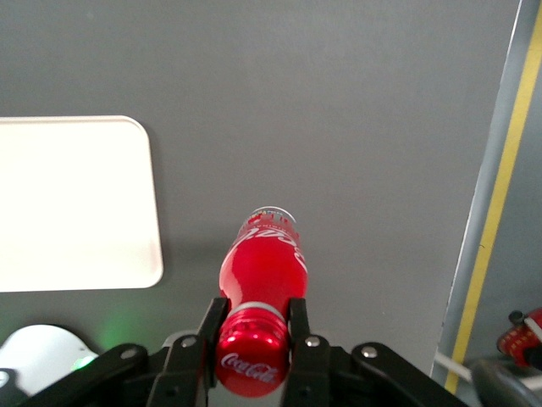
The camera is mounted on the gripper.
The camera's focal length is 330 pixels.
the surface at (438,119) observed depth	49.0 cm
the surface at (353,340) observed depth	57.5 cm
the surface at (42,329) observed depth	52.9 cm
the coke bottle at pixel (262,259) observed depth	16.5 cm
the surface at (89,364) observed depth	10.0 cm
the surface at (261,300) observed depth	13.8 cm
